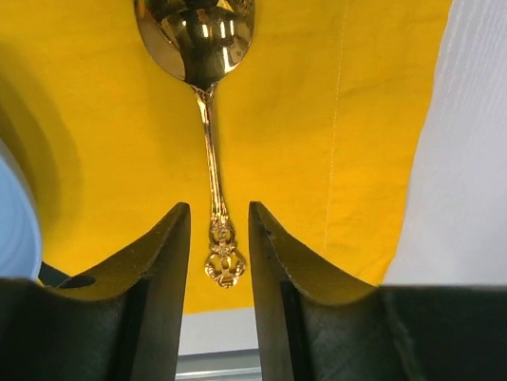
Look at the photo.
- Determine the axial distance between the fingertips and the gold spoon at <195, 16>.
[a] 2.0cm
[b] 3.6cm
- b
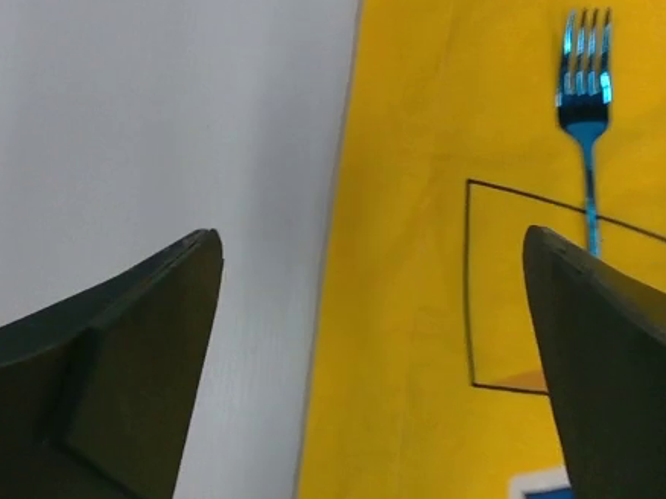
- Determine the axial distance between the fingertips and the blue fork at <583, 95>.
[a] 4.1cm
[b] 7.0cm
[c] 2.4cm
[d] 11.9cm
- d
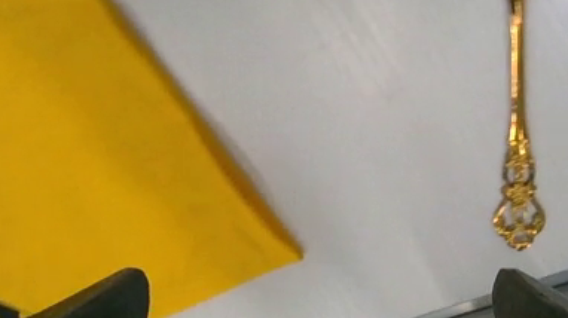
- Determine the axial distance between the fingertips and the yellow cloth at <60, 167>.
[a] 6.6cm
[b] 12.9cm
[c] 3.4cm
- b
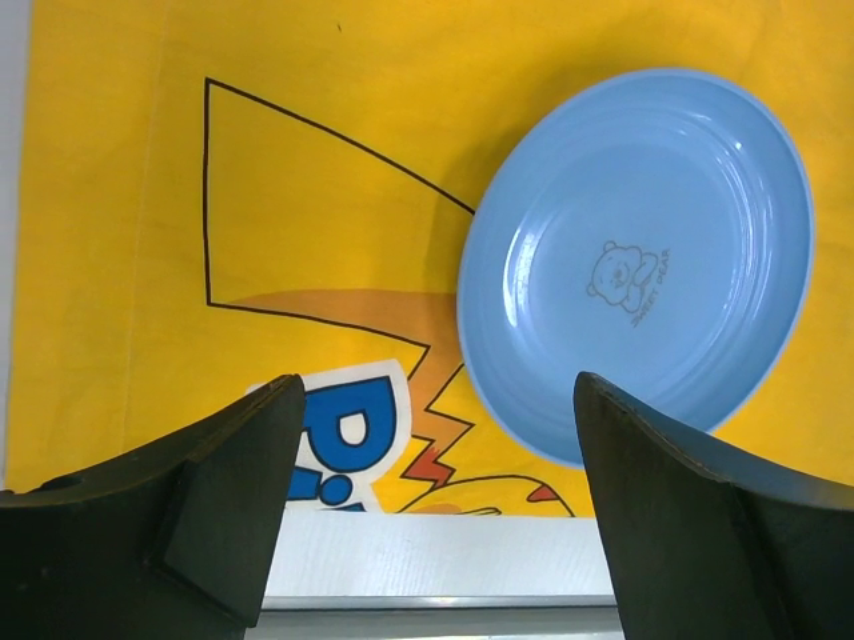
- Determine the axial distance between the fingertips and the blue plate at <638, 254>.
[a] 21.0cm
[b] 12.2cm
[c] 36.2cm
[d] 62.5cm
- b
